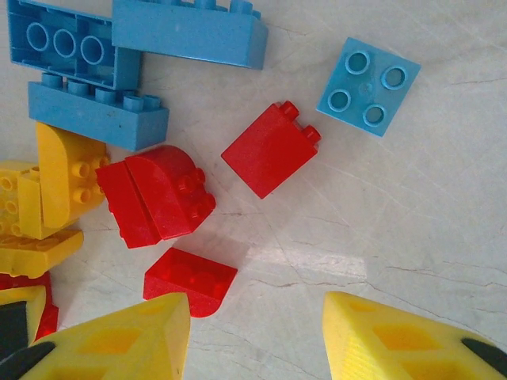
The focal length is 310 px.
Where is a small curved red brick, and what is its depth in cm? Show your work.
Position in the image: (191, 280)
Edge pixels: (149, 269), (225, 296)
Size in the image = √((225 − 149)² + (296 − 269)²) = 81 px
True size ≈ 4.8 cm
Depth = focal length × true size ÷ size in the image = 310 × 4.8 ÷ 81 = 18.4 cm
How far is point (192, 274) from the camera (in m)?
0.184
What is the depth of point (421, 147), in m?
0.149
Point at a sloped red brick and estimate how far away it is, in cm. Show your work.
Position in the image: (176, 190)
Edge pixels: (156, 149), (193, 229)
Size in the image = √((193 − 156)² + (229 − 149)²) = 88 px
True size ≈ 4.7 cm
Depth = focal length × true size ÷ size in the image = 310 × 4.7 ÷ 88 = 16.6 cm
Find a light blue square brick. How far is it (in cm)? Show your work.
Position in the image: (368, 86)
Edge pixels: (332, 72), (402, 102)
Size in the image = √((402 − 332)² + (102 − 72)²) = 76 px
True size ≈ 3.1 cm
Depth = focal length × true size ÷ size in the image = 310 × 3.1 ÷ 76 = 12.6 cm
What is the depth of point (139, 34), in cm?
13.3
